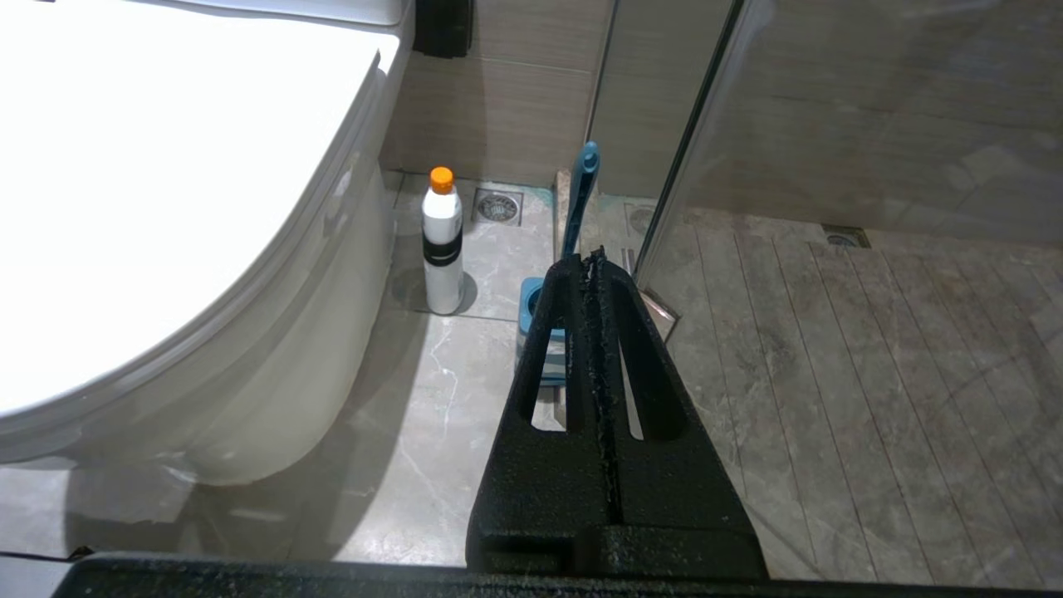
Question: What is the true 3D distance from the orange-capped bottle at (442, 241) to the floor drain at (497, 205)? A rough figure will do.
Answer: about 286 mm

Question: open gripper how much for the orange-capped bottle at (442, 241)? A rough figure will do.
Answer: about 54 mm

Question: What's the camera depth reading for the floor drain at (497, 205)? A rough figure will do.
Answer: about 987 mm

